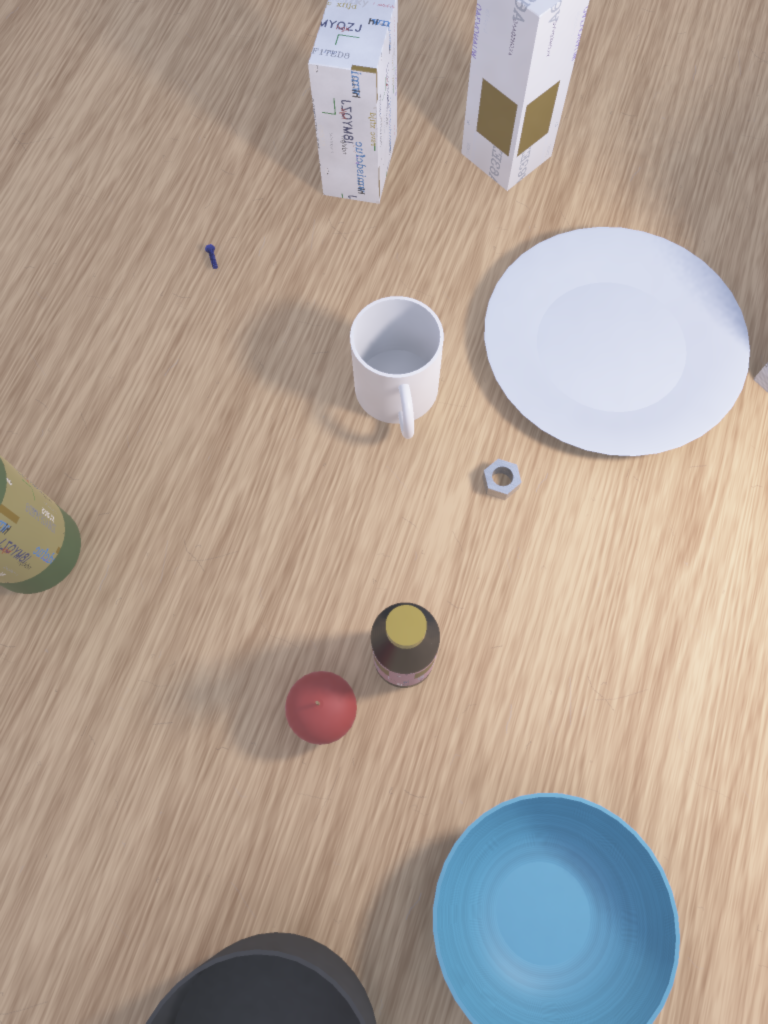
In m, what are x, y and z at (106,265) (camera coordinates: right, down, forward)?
(-0.299, -0.266, 0.866)

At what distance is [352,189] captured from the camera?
875 millimetres

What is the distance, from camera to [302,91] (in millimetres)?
944

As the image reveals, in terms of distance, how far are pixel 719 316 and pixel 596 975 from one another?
0.616 metres

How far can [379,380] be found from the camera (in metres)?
0.722

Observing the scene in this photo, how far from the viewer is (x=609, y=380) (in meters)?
0.807

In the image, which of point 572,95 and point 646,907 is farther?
point 572,95

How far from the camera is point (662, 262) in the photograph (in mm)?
840

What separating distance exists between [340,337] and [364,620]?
0.298 metres

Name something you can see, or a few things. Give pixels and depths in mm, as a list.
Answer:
- box [355,96]: 757 mm
- plate [617,341]: 822 mm

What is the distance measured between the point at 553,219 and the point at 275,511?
44.5cm

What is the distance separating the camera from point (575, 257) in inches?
33.29

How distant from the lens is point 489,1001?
0.603 m

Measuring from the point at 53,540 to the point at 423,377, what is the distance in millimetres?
356

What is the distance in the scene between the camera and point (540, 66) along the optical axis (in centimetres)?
75.2

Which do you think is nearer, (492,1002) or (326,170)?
(492,1002)

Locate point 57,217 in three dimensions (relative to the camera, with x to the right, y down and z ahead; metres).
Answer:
(-0.361, -0.325, 0.888)

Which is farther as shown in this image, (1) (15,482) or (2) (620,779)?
(2) (620,779)
